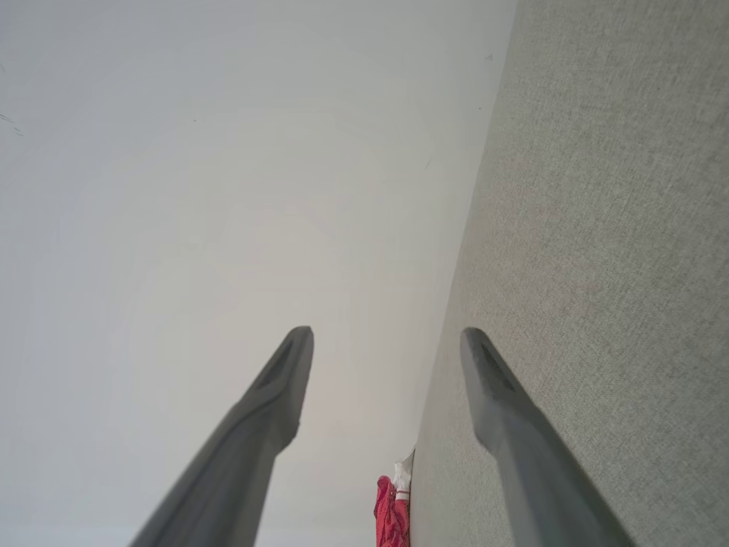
Of the two, pixel x=541, y=352 and pixel x=121, y=140, which one is farther back?
Pixel x=121, y=140 lies farther out.

Which is closer to where the photo was taken from, pixel x=179, y=34 or pixel x=26, y=192?
It looks like pixel x=179, y=34 is nearer.

Of pixel x=365, y=378 and pixel x=300, y=150, which is a longer way from the camera?
That would be pixel x=365, y=378.

What is the direct line distance between pixel x=121, y=140 and pixel x=300, y=150?
Somewhere around 0.251 meters.

